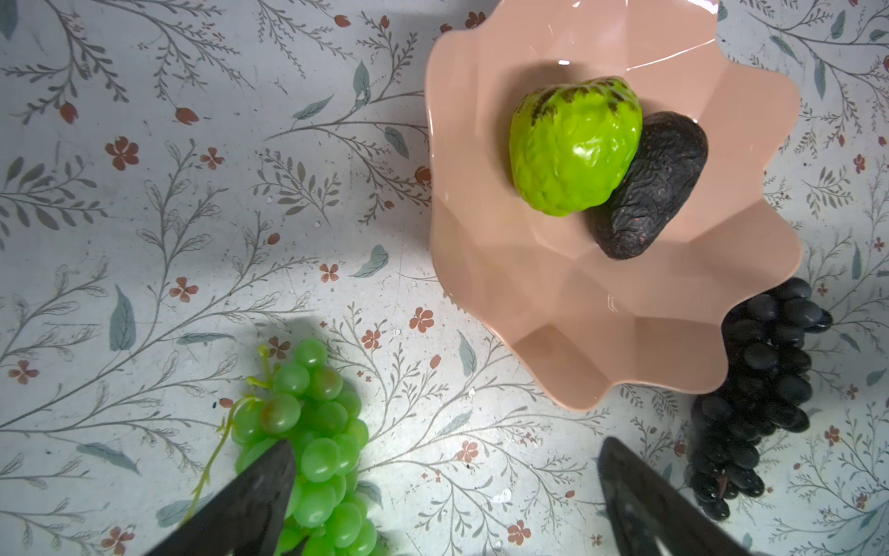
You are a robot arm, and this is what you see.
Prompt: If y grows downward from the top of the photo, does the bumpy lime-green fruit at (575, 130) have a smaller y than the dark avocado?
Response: yes

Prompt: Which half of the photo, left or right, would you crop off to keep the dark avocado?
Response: left

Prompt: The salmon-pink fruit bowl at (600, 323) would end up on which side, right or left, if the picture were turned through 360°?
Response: right

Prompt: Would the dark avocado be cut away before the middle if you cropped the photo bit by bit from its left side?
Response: no

